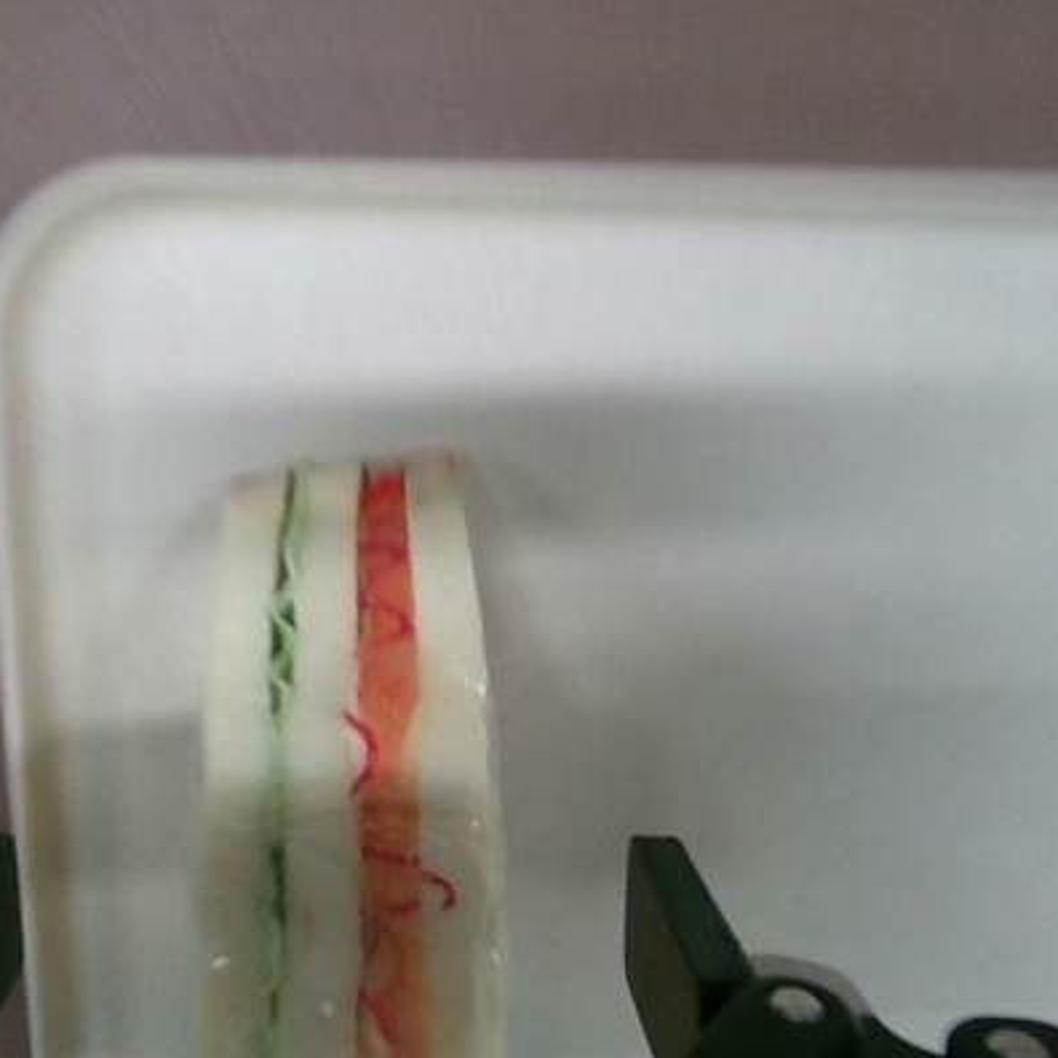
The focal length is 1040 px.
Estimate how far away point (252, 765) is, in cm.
16.9
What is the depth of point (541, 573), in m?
0.225
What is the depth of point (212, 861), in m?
0.168
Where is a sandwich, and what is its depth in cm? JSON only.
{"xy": [351, 776], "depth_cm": 16.7}
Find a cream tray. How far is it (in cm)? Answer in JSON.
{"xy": [883, 535], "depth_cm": 22.6}
